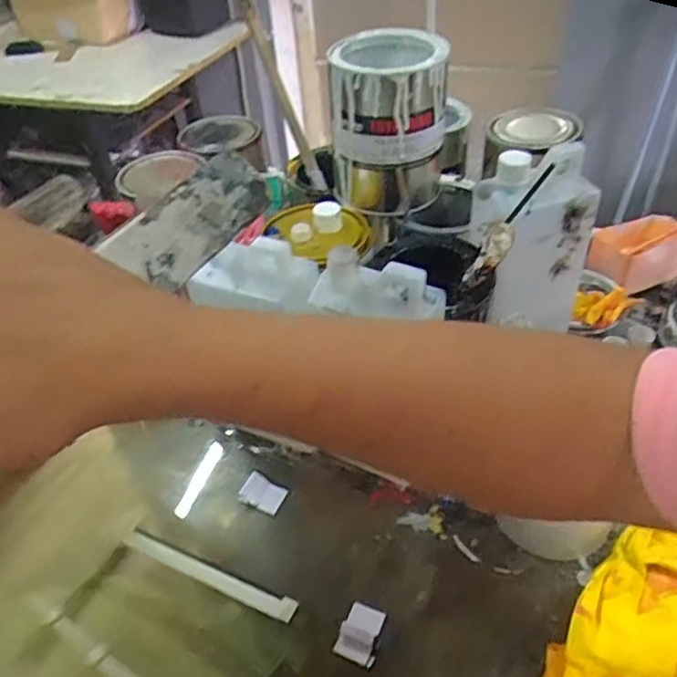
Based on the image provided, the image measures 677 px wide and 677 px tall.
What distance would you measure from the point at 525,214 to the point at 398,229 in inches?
5.06

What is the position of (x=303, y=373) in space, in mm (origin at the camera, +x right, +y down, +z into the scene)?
(-14, 14, 246)

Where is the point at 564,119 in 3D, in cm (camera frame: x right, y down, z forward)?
(25.3, -24.5, 69.5)

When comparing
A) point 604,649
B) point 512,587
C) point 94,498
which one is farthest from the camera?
point 94,498

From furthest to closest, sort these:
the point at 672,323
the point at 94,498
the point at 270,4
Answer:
the point at 270,4 → the point at 672,323 → the point at 94,498

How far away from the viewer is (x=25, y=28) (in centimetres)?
187.3

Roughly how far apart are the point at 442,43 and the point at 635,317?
366 mm

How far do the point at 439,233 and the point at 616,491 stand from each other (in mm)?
351

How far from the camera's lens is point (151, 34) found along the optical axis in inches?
71.16

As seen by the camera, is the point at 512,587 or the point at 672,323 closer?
the point at 512,587

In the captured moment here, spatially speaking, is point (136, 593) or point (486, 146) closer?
point (136, 593)

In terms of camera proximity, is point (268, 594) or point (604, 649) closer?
point (604, 649)

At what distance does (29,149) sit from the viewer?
1.76 metres

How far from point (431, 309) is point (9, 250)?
30.1 cm

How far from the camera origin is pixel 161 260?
29.0 centimetres

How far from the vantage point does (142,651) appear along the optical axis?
0.52 metres

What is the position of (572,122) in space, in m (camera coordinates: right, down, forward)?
(0.263, -0.243, 0.697)

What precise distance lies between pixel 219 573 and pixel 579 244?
422 millimetres

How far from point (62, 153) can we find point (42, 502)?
1.40m

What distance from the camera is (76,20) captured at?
1788mm

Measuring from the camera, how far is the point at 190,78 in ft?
5.47

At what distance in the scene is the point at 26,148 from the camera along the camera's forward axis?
1.76 m

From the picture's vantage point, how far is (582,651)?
0.43m
